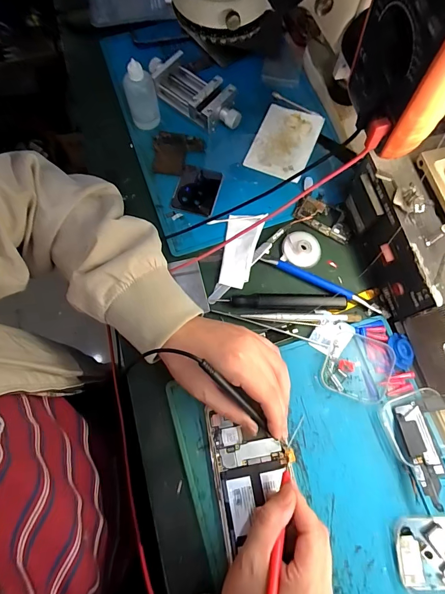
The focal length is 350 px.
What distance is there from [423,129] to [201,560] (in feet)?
1.31

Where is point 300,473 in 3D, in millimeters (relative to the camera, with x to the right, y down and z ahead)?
(75, 171, 338)

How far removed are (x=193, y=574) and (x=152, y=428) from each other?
0.13 metres

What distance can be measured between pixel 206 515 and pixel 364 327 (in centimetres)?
24.5

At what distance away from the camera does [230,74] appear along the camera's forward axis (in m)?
0.48

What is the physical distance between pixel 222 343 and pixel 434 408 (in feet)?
0.71

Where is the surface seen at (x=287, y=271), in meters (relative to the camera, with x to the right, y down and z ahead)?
(0.074, -0.029, 0.400)

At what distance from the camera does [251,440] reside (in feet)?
1.13

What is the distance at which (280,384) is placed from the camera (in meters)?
0.32

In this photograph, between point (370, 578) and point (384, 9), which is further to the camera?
point (370, 578)

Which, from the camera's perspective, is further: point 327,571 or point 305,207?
point 305,207

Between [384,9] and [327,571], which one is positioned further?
[327,571]

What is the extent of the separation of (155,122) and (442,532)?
0.53 meters

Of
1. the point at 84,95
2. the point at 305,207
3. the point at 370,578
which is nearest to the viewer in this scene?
the point at 370,578

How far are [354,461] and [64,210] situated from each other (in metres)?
0.38

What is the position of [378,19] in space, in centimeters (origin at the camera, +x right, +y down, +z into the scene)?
(10.5, -18.6, 23.4)

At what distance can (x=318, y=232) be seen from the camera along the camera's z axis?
41.2 centimetres

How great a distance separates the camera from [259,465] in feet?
1.10

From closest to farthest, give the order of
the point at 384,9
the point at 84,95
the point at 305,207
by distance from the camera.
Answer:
the point at 384,9, the point at 305,207, the point at 84,95

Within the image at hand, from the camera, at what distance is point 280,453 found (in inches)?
13.39

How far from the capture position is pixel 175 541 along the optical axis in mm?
324

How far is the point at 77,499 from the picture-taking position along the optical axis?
31.8 centimetres

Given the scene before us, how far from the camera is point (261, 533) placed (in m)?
0.28
